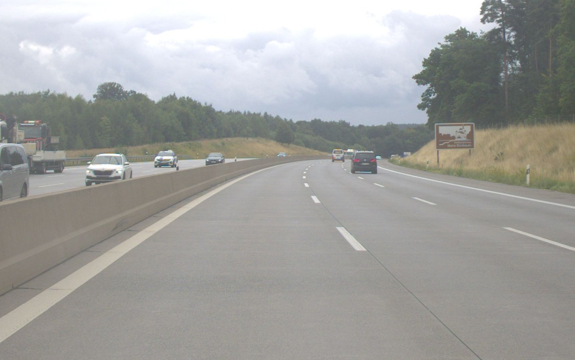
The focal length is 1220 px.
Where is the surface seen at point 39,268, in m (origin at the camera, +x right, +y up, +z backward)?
(-2.88, -1.02, -14.18)

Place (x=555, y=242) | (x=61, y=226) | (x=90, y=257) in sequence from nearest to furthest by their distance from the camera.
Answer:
1. (x=61, y=226)
2. (x=90, y=257)
3. (x=555, y=242)

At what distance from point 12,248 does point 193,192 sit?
83.2 feet

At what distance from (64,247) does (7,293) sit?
11.7 feet

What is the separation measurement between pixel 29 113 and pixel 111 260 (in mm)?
57987

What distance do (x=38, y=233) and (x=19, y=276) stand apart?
1.61 m

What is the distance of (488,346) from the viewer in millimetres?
9797

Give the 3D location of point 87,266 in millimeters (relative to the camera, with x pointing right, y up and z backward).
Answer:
(-2626, -1129, -16096)

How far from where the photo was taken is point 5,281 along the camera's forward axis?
12.4 metres

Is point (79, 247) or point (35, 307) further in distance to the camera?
point (79, 247)

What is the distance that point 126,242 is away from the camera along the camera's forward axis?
66.2 feet

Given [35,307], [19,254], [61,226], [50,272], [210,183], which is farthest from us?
[210,183]

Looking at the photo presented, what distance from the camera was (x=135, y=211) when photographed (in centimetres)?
2397

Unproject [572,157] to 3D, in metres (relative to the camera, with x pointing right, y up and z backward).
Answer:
(17.09, 1.33, -73.43)

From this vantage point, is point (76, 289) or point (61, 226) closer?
point (76, 289)

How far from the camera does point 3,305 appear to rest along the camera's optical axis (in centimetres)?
1205

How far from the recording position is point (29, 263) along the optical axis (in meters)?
13.7

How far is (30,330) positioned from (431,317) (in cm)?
366

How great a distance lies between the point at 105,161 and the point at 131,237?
38.1 meters

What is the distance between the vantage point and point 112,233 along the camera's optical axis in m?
20.5

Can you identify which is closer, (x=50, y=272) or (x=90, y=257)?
(x=50, y=272)

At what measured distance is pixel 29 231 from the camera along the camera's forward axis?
14.2 metres

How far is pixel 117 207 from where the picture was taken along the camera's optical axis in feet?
71.6
